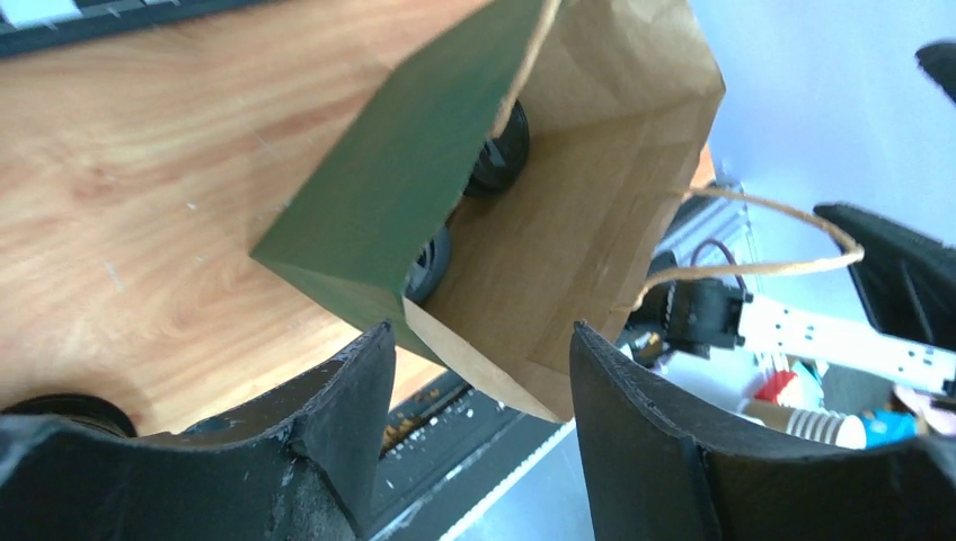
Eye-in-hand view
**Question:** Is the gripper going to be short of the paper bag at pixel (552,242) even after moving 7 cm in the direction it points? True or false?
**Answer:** True.

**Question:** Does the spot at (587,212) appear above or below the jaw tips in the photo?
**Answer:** Above.

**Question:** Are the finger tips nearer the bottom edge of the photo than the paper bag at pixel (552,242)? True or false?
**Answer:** True.

